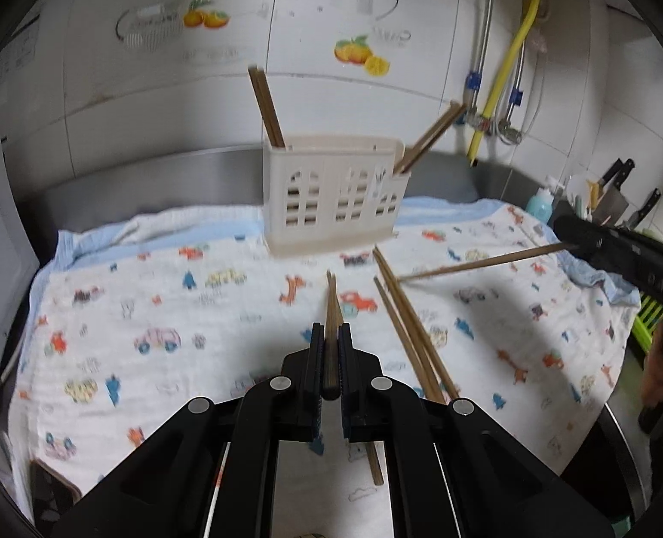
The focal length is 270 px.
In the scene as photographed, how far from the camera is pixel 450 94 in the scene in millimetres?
399

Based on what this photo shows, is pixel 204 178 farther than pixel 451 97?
No

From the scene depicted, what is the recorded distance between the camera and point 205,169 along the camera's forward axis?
32.9 centimetres

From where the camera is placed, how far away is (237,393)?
0.195 metres

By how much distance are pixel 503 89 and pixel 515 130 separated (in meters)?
0.098

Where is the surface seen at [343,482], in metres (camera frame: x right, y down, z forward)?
(0.009, 0.160, 0.149)

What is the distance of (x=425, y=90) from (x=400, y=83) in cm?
5.7

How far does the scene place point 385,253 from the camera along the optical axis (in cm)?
36.6

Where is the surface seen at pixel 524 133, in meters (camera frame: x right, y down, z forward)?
(0.522, -0.365, 0.503)

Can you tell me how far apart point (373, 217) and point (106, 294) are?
370mm

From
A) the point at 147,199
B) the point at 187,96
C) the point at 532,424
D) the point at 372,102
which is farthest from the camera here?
the point at 372,102

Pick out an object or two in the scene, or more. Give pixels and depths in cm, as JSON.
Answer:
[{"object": "cream utensil holder", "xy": [329, 201], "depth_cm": 30.3}, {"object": "blue bottle", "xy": [540, 205], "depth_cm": 46.1}, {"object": "patterned cloth", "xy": [157, 330], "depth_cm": 22.4}]

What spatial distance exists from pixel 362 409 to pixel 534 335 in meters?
0.334

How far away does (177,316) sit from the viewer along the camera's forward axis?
0.793 feet

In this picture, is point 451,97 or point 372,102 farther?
point 451,97

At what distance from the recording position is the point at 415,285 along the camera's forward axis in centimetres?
32.3

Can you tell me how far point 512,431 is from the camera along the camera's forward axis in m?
0.177

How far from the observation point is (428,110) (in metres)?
0.413
